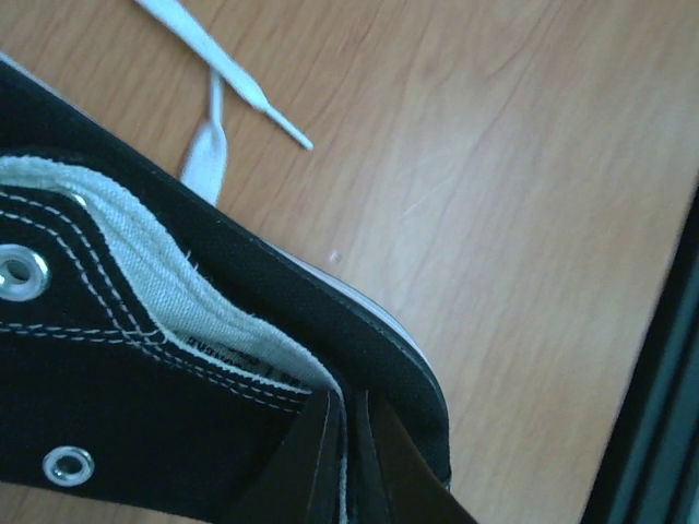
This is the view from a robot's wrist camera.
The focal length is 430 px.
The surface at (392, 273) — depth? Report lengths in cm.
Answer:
approximately 14.8 centimeters
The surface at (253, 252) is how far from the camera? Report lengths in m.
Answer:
approximately 0.100 meters
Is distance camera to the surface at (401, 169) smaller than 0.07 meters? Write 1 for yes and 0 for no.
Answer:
0
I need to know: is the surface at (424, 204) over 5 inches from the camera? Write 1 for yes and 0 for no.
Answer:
1
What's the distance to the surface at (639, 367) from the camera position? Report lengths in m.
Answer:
approximately 0.199 meters
